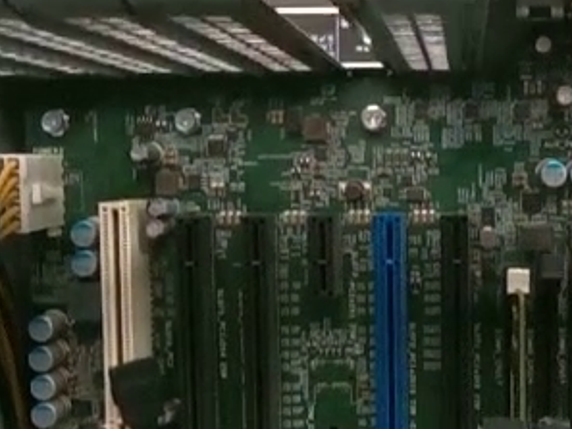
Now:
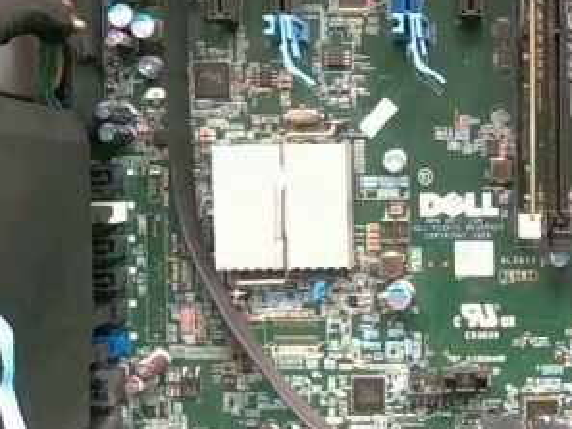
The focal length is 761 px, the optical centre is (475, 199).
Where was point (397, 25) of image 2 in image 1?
out of view
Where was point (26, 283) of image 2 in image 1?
out of view
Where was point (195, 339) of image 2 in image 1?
out of view
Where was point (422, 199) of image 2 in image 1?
out of view
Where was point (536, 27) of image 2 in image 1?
out of view
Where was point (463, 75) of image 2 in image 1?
out of view
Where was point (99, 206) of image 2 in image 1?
out of view
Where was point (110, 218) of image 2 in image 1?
out of view
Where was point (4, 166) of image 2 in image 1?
out of view
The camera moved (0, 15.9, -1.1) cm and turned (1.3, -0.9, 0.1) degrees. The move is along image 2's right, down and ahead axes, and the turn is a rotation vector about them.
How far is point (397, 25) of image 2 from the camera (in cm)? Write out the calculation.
Same point in image 1: out of view, so can't triangulate
Depth by eye ≈ 24.4 cm
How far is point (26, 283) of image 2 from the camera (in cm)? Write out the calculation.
Same point in image 1: out of view, so can't triangulate
Depth by eye ≈ 19.9 cm
